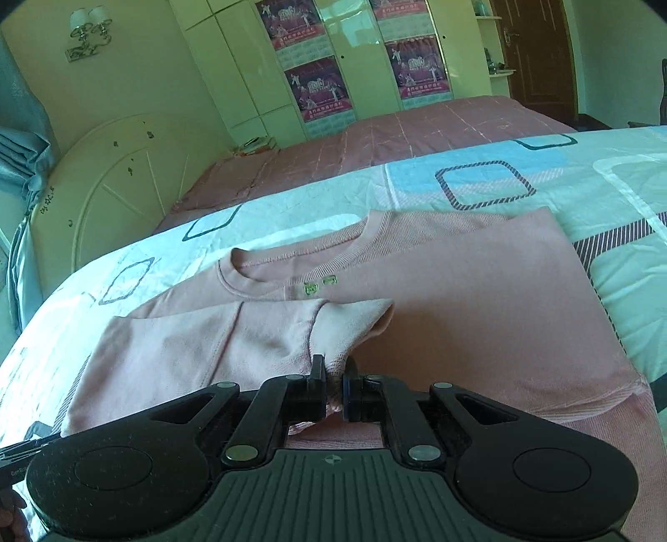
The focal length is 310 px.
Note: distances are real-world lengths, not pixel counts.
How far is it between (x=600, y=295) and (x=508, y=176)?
8.08 inches

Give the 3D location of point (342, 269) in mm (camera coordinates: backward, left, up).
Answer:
(-284, -8, 17)

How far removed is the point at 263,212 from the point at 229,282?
15.9 centimetres

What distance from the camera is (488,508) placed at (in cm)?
3.8

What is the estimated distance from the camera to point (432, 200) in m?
0.33

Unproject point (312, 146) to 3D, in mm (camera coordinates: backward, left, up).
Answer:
(-1658, 122, 821)

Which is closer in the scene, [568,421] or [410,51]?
[568,421]

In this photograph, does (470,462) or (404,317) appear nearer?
(470,462)

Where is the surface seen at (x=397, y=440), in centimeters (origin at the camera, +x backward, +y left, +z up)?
(-6.2, -1.4, -3.3)

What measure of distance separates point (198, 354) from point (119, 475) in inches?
9.31

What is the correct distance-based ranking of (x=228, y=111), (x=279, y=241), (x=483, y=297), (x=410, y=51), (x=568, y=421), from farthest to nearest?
(x=228, y=111)
(x=410, y=51)
(x=279, y=241)
(x=483, y=297)
(x=568, y=421)

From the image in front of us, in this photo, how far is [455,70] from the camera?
1.74 meters

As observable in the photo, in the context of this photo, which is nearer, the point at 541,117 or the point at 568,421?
the point at 568,421

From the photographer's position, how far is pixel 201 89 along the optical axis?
72.74 inches

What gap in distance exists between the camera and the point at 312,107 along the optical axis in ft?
6.75

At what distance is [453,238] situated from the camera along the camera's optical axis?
0.26 meters

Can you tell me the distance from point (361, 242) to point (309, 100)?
86.61 inches

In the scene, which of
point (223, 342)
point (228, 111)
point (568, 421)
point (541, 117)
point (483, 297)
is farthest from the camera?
point (228, 111)

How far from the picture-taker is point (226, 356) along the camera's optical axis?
24.1 centimetres

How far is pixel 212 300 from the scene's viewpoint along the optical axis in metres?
0.32

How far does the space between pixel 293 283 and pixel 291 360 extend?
0.12m

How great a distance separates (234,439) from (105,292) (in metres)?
0.56

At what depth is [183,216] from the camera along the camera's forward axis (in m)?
1.31
